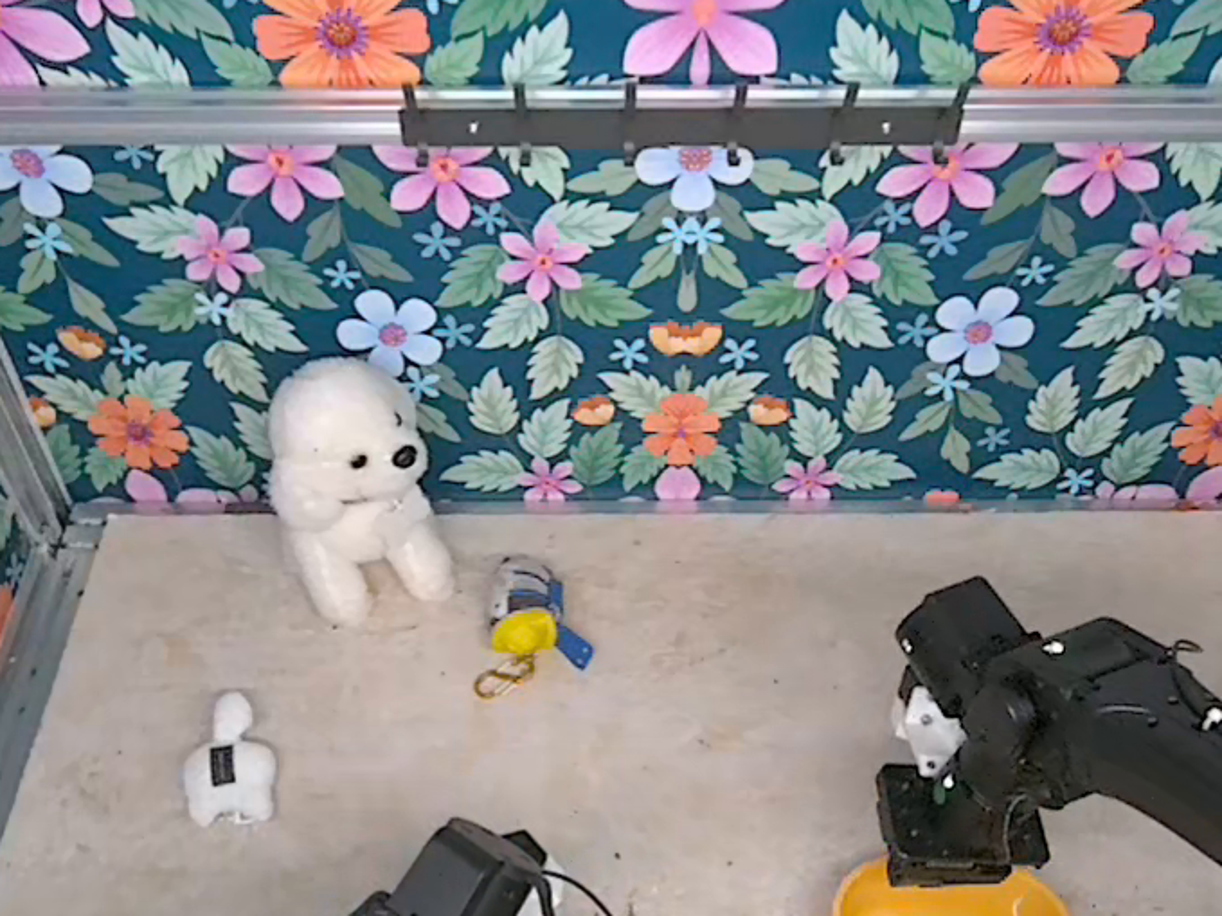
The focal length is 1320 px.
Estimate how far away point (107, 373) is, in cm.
115.2
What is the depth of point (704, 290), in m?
1.089
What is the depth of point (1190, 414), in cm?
119.1
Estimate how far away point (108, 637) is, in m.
1.146
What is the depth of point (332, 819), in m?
1.033
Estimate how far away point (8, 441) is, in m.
1.178
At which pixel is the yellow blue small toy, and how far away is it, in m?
(522, 609), 1.096 m
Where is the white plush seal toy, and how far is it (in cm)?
(348, 454), 103.1 cm
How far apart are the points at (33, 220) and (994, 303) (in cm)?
78.0
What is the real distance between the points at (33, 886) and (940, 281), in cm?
86.0
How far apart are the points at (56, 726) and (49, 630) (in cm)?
13.0
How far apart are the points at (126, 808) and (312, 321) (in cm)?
42.7
